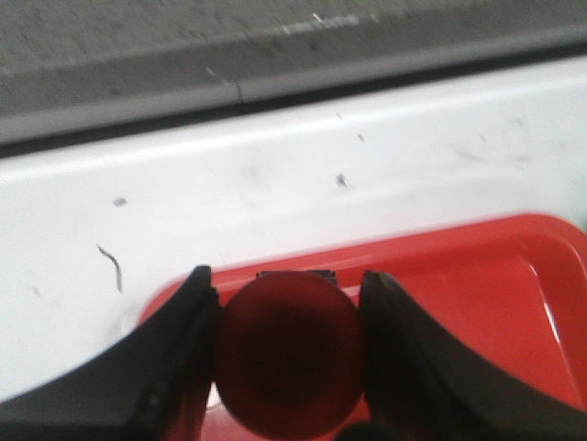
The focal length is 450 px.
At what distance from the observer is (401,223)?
290mm

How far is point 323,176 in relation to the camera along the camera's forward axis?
0.30m

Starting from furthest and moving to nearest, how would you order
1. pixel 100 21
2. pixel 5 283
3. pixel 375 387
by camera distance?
pixel 5 283, pixel 100 21, pixel 375 387

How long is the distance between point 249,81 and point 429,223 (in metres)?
0.14

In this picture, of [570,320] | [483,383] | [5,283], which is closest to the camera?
[483,383]

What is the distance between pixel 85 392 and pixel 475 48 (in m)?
0.29

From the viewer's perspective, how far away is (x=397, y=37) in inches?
10.00

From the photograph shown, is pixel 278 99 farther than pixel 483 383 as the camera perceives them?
Yes

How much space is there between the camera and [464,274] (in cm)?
27.9

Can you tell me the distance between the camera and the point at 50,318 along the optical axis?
10.92 inches

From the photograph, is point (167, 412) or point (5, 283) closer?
point (167, 412)

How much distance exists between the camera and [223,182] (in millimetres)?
303

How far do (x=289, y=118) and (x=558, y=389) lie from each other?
0.23m

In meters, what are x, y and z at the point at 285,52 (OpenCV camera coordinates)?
(-0.005, -0.081, 0.247)

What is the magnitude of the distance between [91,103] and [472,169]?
24.3cm

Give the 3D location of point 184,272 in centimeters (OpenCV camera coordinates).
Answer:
(-6.9, 4.5, 28.3)

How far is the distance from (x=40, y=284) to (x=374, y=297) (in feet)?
0.83

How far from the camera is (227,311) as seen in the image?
107 mm

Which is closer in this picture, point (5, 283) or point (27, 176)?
point (5, 283)

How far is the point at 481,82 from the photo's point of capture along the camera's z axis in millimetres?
325

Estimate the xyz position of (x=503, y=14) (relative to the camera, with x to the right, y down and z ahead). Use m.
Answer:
(0.116, -0.103, 0.252)

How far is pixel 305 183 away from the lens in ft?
0.99

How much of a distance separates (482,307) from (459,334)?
22 mm
